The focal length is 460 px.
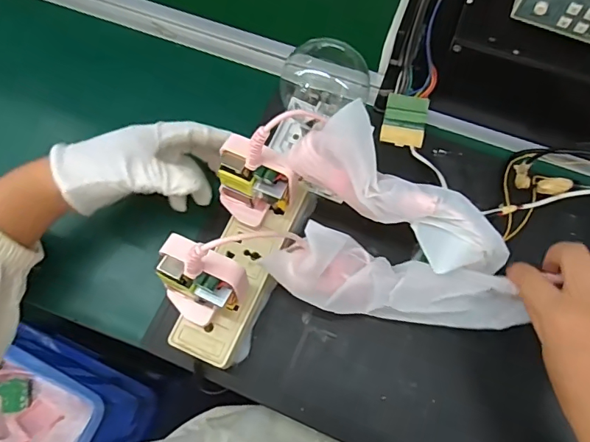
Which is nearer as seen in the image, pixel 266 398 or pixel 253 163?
pixel 253 163

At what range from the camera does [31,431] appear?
796 mm

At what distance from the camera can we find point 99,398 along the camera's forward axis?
60.3 cm

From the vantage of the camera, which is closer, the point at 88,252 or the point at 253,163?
the point at 253,163

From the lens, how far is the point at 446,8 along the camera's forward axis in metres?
0.438

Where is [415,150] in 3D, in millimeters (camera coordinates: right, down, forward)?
(118, -69, 442)

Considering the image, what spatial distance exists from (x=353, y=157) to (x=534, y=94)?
0.224 meters

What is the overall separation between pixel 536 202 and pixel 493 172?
49 mm

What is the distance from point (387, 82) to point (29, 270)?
37.1cm

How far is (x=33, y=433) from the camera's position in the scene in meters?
0.793

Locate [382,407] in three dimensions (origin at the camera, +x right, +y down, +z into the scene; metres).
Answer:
(0.073, 0.153, 0.373)

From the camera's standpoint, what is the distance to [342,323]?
1.272ft

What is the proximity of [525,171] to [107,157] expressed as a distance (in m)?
0.337

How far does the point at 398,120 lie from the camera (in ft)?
1.454

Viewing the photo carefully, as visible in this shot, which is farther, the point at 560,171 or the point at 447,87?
the point at 447,87

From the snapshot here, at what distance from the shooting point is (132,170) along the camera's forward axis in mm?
348

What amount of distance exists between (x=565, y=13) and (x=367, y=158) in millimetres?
187

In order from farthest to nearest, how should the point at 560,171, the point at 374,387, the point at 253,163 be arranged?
1. the point at 560,171
2. the point at 374,387
3. the point at 253,163

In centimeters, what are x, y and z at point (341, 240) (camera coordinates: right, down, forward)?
(3.6, 1.4, 34.5)

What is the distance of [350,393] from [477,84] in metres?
0.319

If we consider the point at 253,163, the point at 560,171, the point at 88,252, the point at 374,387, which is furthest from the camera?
the point at 88,252

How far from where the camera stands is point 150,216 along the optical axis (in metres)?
0.444

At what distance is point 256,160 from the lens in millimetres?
335
